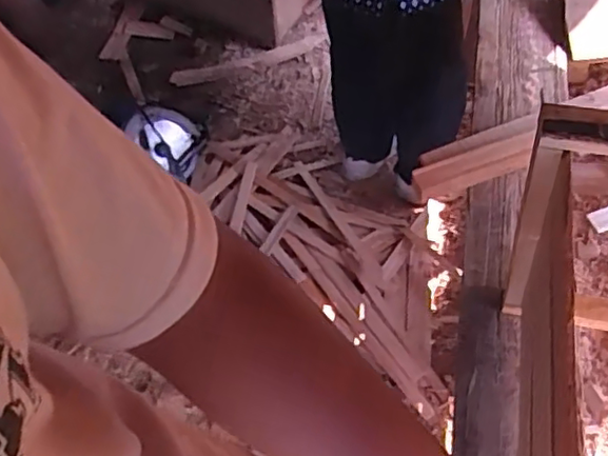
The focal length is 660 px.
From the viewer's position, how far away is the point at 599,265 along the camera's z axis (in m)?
1.220

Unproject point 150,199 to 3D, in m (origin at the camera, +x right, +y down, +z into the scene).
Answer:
(-0.075, -0.014, 0.354)

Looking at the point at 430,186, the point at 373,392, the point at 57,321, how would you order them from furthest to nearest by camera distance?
the point at 430,186
the point at 373,392
the point at 57,321

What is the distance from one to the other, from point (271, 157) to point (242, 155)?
0.081 metres

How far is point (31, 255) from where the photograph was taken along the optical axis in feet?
0.990

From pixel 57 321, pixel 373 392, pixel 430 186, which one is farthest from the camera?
pixel 430 186

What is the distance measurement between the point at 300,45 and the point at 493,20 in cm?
105.8

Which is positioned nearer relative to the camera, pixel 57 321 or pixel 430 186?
pixel 57 321

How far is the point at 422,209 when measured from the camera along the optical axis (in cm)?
166.6

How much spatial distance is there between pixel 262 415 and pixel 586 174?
751mm

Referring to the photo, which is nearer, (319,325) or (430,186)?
(319,325)

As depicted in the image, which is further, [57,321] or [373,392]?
[373,392]

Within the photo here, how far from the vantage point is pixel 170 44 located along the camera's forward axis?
213.4 cm

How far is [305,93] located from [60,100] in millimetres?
1704

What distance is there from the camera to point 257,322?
39.3cm

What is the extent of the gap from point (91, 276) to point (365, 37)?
1104 millimetres

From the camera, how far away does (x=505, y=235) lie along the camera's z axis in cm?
86.7

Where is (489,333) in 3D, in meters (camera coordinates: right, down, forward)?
(0.233, 0.133, 0.803)

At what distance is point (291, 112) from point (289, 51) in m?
0.258

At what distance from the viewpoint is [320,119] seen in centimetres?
188.9

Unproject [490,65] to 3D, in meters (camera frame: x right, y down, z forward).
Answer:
(0.308, -0.268, 1.059)

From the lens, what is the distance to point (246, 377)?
0.384m

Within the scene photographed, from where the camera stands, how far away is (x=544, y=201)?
62.1 centimetres
